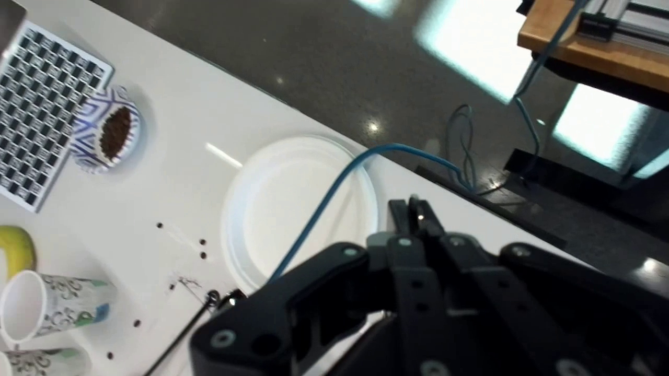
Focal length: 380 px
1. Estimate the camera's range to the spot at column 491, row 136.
Somewhere near 129.7 centimeters.
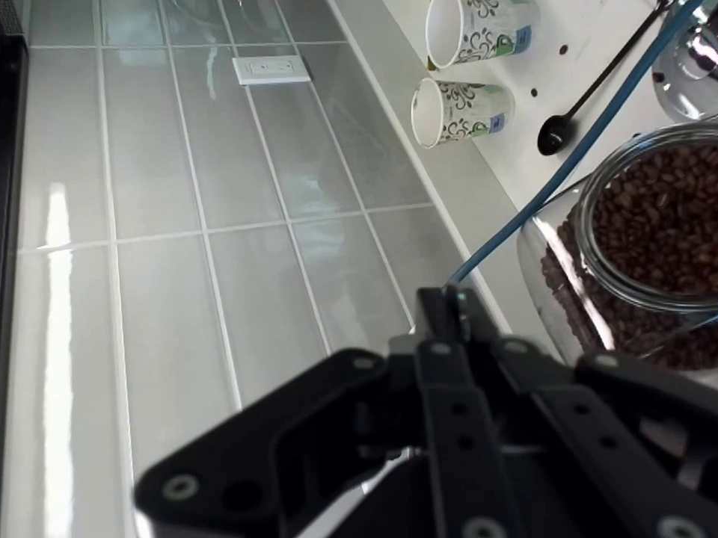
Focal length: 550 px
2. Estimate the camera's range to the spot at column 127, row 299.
Somewhere near 58.4 centimeters.
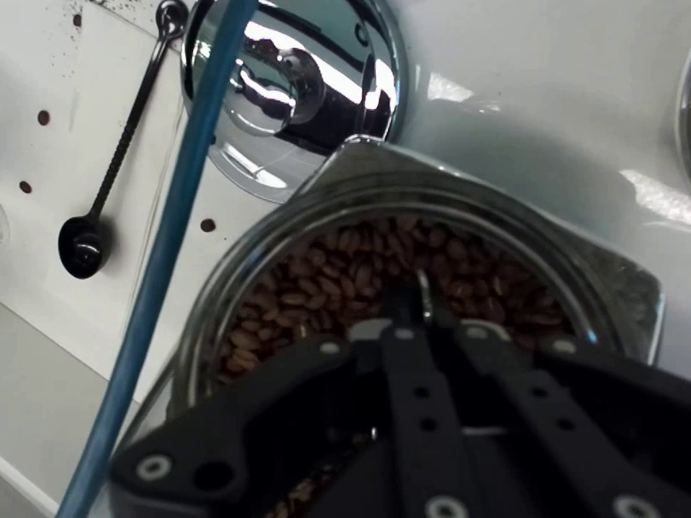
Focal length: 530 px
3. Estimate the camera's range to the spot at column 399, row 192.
Somewhere near 18.6 centimeters.
